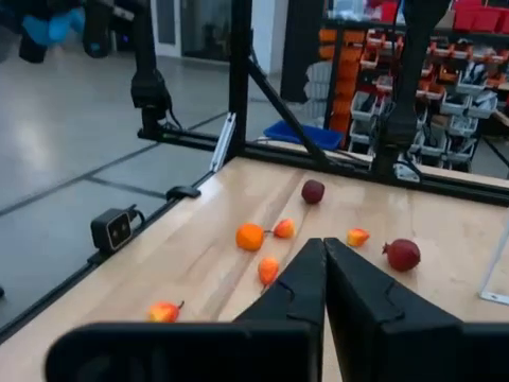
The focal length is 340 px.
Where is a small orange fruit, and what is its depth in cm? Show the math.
Pixel: (249, 232)
Edges: (236, 233), (262, 240)
Span in pixels = sqrt((262 - 236)^2 + (240 - 233)^2) = 27 px
True span: about 4.0 cm
Distance = focal length * true span / span in pixels = 340 * 4.0 / 27 = 50.4 cm
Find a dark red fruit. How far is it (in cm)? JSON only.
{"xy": [313, 187], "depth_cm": 65.9}
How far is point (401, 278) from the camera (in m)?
0.495
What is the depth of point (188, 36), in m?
5.544
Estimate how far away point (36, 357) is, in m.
0.332
